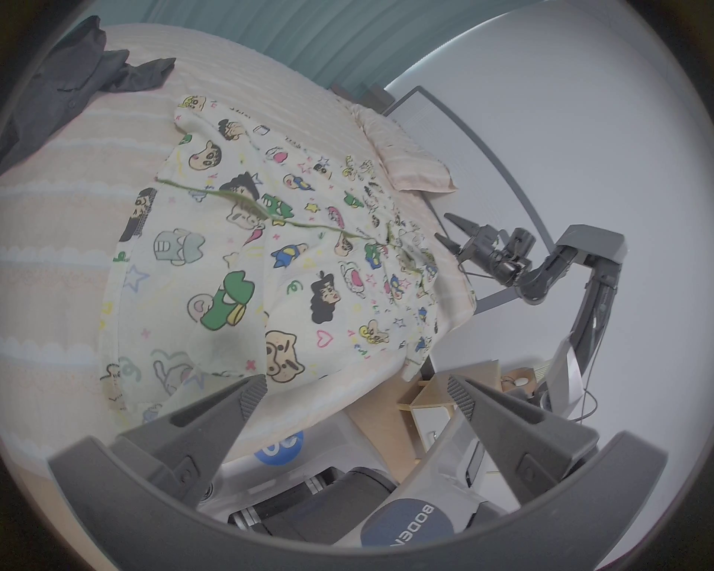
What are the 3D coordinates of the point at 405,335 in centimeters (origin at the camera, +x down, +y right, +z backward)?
(8.1, 7.9, -30.0)

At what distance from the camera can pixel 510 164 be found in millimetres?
666

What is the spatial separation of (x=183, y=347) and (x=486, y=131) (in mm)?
1327

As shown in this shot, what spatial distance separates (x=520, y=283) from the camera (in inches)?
11.77

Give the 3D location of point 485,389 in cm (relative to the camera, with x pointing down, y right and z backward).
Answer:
(4.3, 5.3, -6.4)

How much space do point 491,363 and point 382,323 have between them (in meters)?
0.818

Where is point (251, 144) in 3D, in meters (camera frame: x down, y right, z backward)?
(-0.210, -0.155, -0.225)

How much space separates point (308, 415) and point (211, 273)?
0.542ft

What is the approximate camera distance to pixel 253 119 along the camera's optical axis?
0.891 ft

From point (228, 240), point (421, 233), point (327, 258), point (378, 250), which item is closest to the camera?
point (228, 240)

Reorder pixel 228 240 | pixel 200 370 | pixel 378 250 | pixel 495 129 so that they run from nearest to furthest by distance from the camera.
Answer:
pixel 200 370 → pixel 228 240 → pixel 378 250 → pixel 495 129

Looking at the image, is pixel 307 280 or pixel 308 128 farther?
pixel 308 128

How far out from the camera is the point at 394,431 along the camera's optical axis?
71.4 cm

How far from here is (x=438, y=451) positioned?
0.187 metres

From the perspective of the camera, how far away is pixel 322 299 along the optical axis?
0.226 m

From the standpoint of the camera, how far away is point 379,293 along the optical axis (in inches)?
12.23

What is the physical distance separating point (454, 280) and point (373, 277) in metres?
0.557

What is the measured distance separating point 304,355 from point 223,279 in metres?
0.104

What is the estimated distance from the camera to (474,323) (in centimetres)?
82.0

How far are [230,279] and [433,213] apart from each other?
1.005m

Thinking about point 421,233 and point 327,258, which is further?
point 421,233

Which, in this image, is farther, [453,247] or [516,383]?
[516,383]

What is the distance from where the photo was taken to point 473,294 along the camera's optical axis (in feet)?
2.649
